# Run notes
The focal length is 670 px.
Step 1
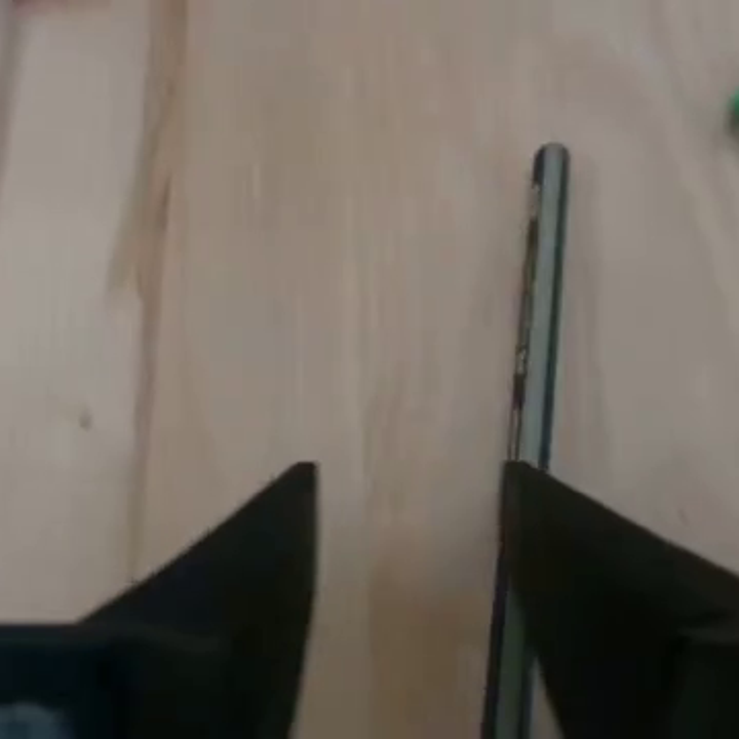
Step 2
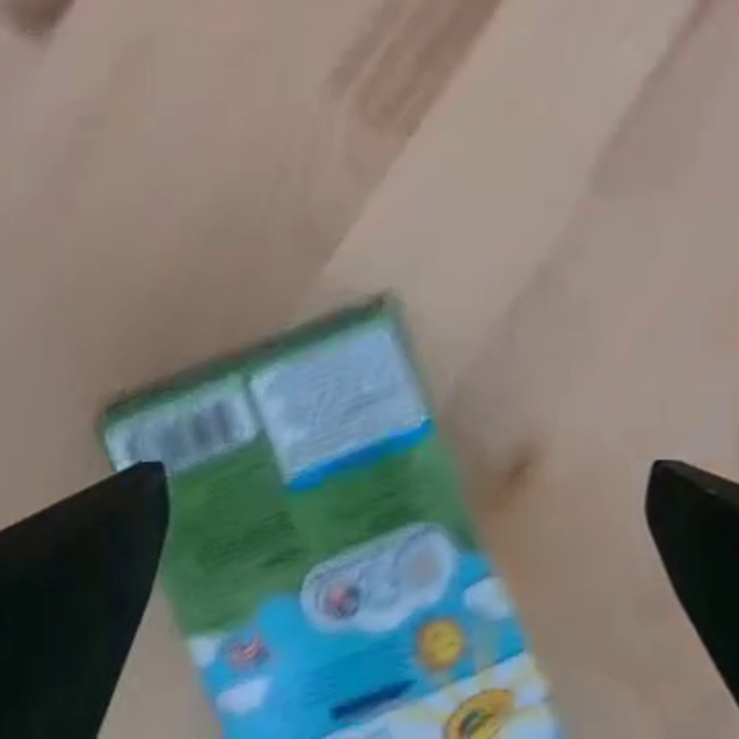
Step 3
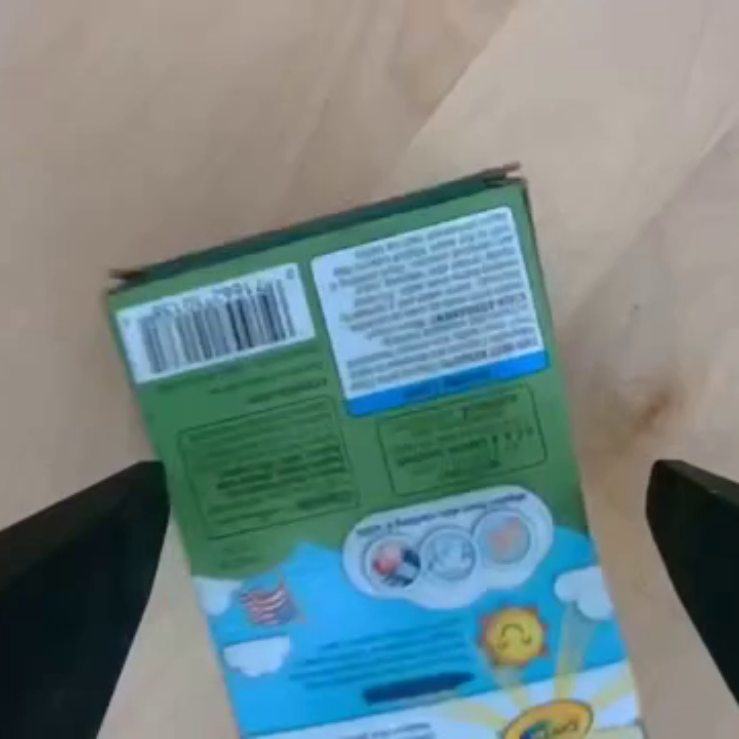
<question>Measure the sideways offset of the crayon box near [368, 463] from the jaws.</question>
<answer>0.6 cm to the left</answer>
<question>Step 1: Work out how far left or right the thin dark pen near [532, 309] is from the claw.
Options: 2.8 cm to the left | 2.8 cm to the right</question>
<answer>2.8 cm to the right</answer>
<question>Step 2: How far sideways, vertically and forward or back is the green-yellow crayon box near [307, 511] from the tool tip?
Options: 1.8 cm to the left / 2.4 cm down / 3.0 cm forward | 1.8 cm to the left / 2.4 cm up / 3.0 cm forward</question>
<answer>1.8 cm to the left / 2.4 cm down / 3.0 cm forward</answer>
